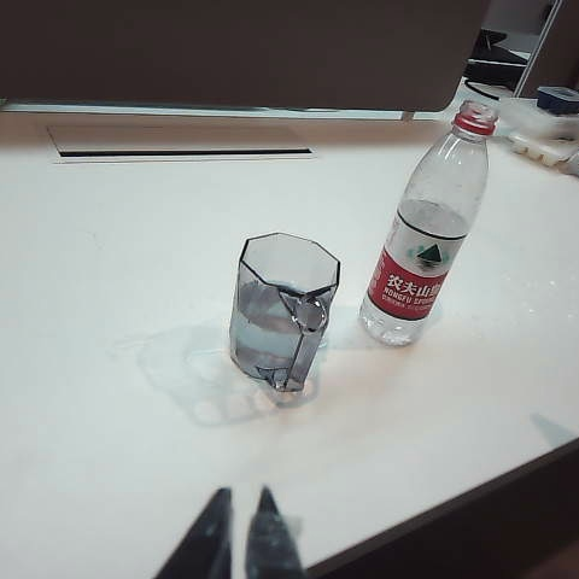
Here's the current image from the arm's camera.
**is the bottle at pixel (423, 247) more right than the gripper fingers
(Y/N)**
Y

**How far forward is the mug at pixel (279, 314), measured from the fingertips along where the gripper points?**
Roughly 0.280 m ahead of the tips.

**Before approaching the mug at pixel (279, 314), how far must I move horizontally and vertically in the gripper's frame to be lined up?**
You'd move 0.008 m left and 0.131 m down.

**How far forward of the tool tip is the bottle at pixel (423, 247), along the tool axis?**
About 0.359 m along the axis.

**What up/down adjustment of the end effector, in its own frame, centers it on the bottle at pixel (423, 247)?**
Move the gripper 0.113 m down.

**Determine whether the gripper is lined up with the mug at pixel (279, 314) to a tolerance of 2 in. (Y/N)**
N

